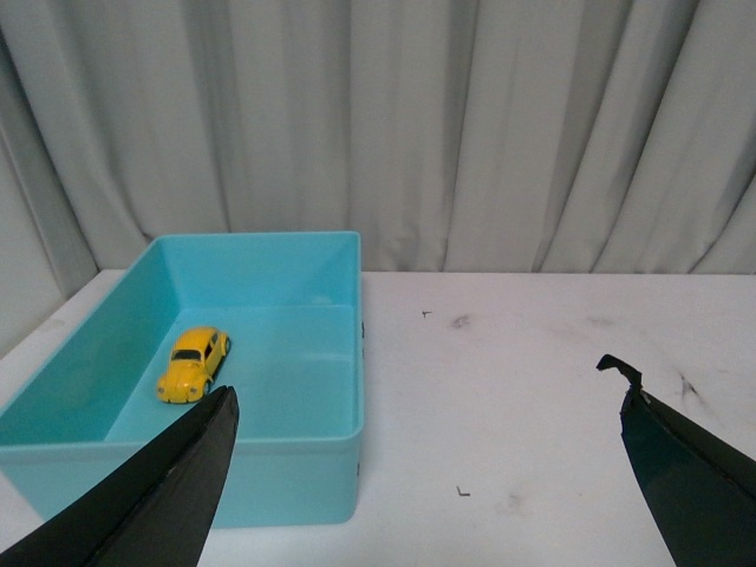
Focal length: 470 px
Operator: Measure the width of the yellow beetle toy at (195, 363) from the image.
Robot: roughly 4.6 cm
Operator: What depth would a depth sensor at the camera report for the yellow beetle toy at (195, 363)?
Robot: 44.8 cm.
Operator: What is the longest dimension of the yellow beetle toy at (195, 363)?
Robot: Looks like 8.4 cm.
